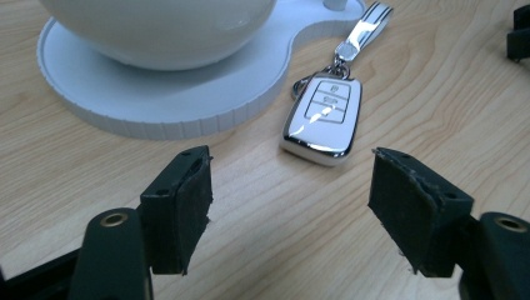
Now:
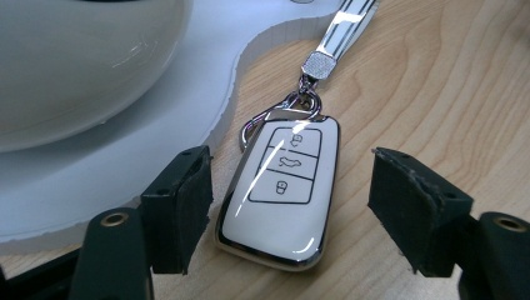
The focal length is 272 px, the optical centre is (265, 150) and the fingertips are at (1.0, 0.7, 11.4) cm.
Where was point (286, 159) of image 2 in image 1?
[328, 98]
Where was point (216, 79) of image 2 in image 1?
[278, 51]
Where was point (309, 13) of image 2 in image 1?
[340, 17]
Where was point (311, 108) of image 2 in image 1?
[342, 74]
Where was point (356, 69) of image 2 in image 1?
[372, 59]
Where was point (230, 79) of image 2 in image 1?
[287, 52]
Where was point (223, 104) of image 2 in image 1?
[283, 67]
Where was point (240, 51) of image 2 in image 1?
[294, 36]
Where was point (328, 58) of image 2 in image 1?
[353, 47]
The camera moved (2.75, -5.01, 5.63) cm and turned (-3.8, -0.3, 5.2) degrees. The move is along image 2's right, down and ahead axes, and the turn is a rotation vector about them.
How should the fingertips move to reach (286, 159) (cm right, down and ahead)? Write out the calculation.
Match in image 1: (328, 98)
Lens distortion: small
Corrected for the turn = (328, 98) rotated by (3.8, 0.3, -5.2) degrees = (325, 73)
Parallax in y = 73 − 159 = -86 px
Pixels from centre = 73 − 150 = -77 px
Depth = (focal length × move down − pixels from centre × move ahead) ÷ parallax = (272 × (-5.01) − (-77) × 5.63) ÷ (-86) = (-1362.72 − (-433.51)) ÷ (-86) = -929.21 ÷ (-86) = 10.8 cm
Right of the camera = (x − centre x) × depth ÷ focal length = (286 − 265) × 10.8 ÷ 272 = 0.8 cm
Down from the camera = (y − centre y) × depth ÷ focal length = (159 − 150) × 10.8 ÷ 272 = 0.4 cm
From the fingertips = (right, down, depth) − fingertips = (0.8, 0.4, 10.8) − (1.0, 0.7, 11.4) = (-0.2, -0.3, -0.6) cm
Would closing now pinch that exact spot? yes
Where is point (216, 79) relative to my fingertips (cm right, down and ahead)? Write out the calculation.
Match in image 1: (278, 51)
Lens distortion: small
Corrected for the turn = (278, 51) rotated by (3.8, 0.3, -5.2) degrees = (270, 29)
Parallax in x = 270 − 216 = 54 px
Pixels from centre = 270 − 265 = 5 px
Depth = (focal length × move right − pixels from centre × move ahead) ÷ parallax = (272 × 2.75 − 5 × 5.63) ÷ 54 = (748 − 28.15) ÷ 54 = 719.85 ÷ 54 = 13.3 cm
Right of the camera = (x − centre x) × depth ÷ focal length = (216 − 265) × 13.3 ÷ 272 = -2.4 cm
Down from the camera = (y − centre y) × depth ÷ focal length = (79 − 150) × 13.3 ÷ 272 = -3.5 cm
From the fingertips = (right, down, depth) − fingertips = (-2.4, -3.5, 13.3) − (1.0, 0.7, 11.4) = (-3.4, -4.2, 1.9) cm
Would closing now pinch that exact spot? no
